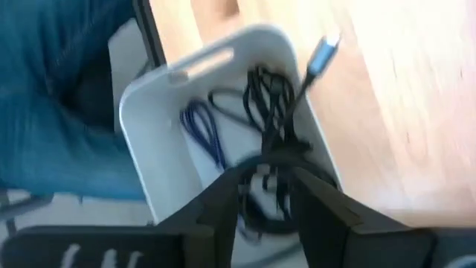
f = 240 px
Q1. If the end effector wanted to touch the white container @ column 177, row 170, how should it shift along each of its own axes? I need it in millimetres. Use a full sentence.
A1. Move the gripper 68 mm left, 53 mm down and 101 mm forward.

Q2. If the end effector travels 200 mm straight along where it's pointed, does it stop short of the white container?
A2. no

